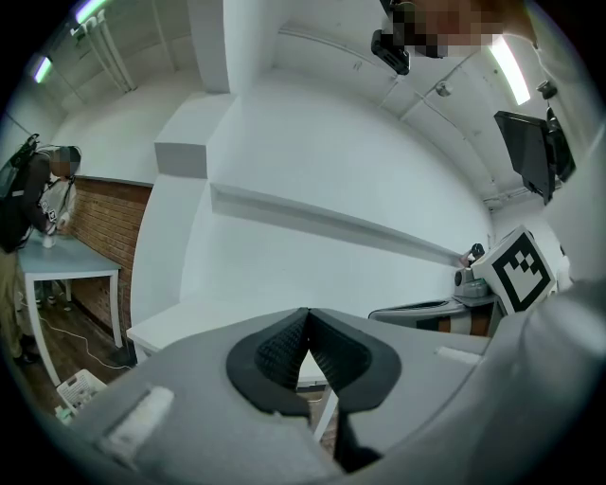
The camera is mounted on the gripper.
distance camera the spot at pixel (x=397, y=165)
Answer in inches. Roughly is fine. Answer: 44 in
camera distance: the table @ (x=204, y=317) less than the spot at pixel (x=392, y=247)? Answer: yes
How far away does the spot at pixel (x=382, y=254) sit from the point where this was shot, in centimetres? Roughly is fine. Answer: 113 cm
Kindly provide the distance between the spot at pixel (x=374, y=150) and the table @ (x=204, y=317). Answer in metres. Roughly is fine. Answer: 1.69 m
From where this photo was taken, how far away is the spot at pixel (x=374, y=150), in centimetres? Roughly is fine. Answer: 107 cm
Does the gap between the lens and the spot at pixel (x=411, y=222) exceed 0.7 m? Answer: yes
